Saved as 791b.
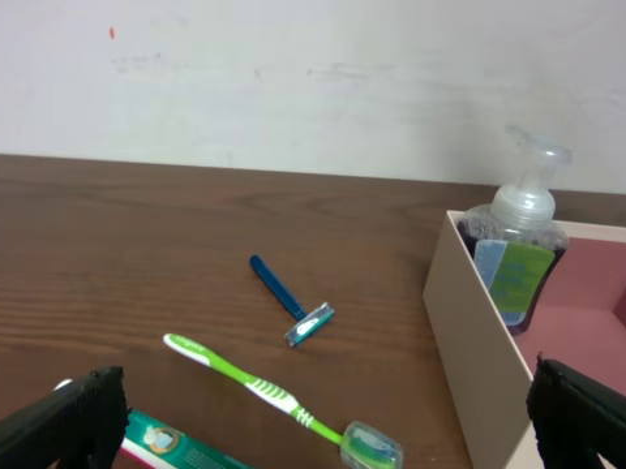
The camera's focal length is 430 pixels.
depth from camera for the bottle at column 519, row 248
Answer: 12.0 inches.
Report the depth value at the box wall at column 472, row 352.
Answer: 10.6 inches.
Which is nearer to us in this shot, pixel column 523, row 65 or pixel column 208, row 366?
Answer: Pixel column 208, row 366.
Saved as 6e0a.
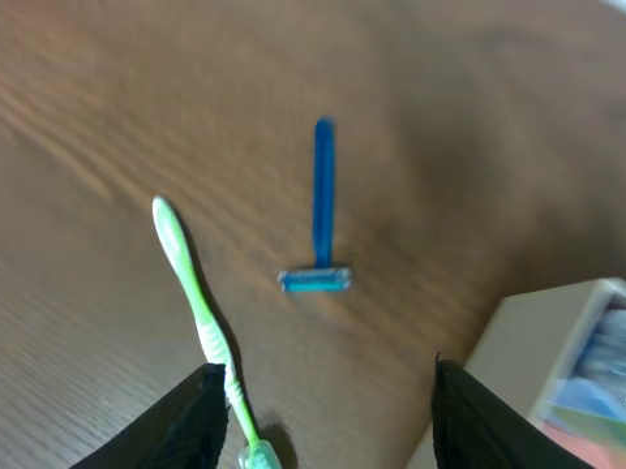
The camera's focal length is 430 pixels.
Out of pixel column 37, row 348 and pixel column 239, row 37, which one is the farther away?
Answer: Pixel column 239, row 37.
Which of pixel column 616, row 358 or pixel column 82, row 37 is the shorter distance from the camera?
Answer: Pixel column 616, row 358.
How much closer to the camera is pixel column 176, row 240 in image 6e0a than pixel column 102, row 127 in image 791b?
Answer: 12.5 inches.
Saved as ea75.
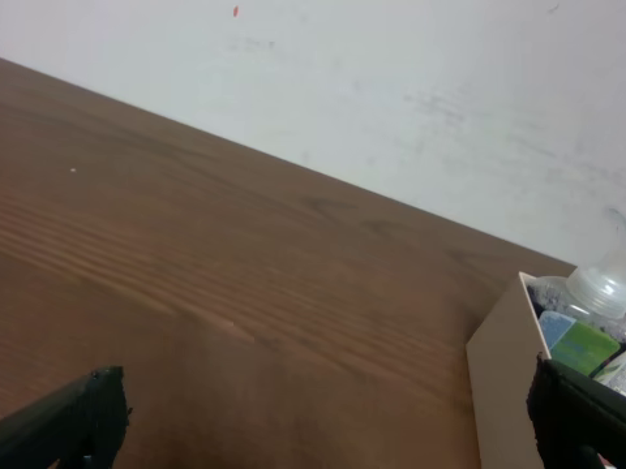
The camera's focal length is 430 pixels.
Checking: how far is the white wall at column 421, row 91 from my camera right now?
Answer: 21.3 inches.
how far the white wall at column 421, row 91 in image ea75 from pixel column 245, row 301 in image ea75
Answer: 14.3 inches.
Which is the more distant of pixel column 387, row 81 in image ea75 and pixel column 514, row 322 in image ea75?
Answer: Pixel column 387, row 81 in image ea75.
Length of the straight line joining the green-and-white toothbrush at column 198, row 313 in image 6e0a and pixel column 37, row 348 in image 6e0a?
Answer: 3.7 inches.
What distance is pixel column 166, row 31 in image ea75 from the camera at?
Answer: 21.8 inches.
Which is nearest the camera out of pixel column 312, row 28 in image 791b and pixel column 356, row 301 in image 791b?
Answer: Pixel column 356, row 301 in image 791b.
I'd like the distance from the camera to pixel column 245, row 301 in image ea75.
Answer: 13.7 inches.
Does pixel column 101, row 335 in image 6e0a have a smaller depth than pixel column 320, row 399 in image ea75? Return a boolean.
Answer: True
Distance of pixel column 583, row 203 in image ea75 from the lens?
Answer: 23.0 inches.
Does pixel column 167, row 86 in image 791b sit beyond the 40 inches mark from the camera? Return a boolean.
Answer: False
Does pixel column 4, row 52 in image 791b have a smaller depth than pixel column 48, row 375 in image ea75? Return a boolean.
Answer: False
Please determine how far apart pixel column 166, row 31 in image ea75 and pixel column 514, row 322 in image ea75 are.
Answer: 21.0 inches.
